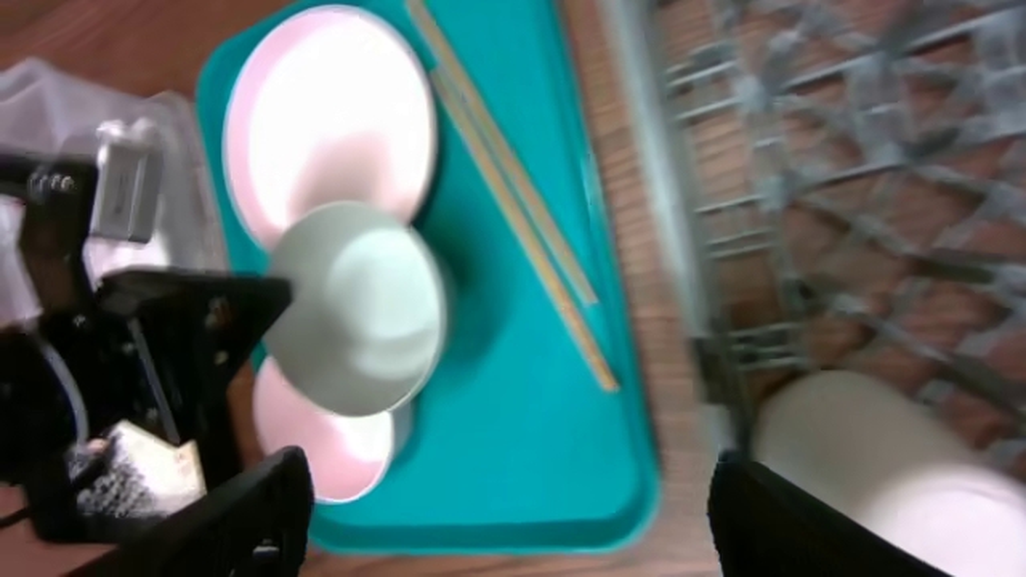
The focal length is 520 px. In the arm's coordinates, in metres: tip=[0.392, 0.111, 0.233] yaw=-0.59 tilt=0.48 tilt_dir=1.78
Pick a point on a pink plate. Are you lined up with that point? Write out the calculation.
Pink plate: pixel (329, 121)
Going straight down, the gripper lands at: (647, 306)
Error right in the image ≈ -0.234 m
Error up in the image ≈ 0.127 m
Image right, in the arm's axes = (cos(yaw), sin(yaw)) = (cos(-0.59), sin(-0.59)) = (0.831, -0.556)
Image up, in the arm's axes = (-sin(yaw), cos(yaw)) = (0.556, 0.831)
Move = error right · image right + error up · image up = -0.234 · (0.831, -0.556) + 0.127 · (0.556, 0.831) = (-0.124, 0.236) m
Target = tip + move = (0.392, 0.111) + (-0.124, 0.236) = (0.268, 0.347) m
Length of the move = √((-0.124)² + 0.236²) = 0.267 m
Lined up (within 0.02 m)? 0.267 ≥ 0.02, so no
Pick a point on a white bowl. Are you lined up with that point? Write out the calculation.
White bowl: pixel (358, 334)
Going straight down, the gripper lands at: (647, 306)
Error right in the image ≈ -0.174 m
Error up in the image ≈ -0.020 m
Image right, in the arm's axes = (cos(yaw), sin(yaw)) = (cos(-0.59), sin(-0.59)) = (0.831, -0.556)
Image up, in the arm's axes = (-sin(yaw), cos(yaw)) = (0.556, 0.831)
Move = error right · image right + error up · image up = -0.174 · (0.831, -0.556) + (-0.020) · (0.556, 0.831) = (-0.156, 0.080) m
Target = tip + move = (0.392, 0.111) + (-0.156, 0.080) = (0.236, 0.191) m
Length of the move = √((-0.156)² + 0.080²) = 0.175 m
Lined up (within 0.02 m)? 0.175 ≥ 0.02, so no
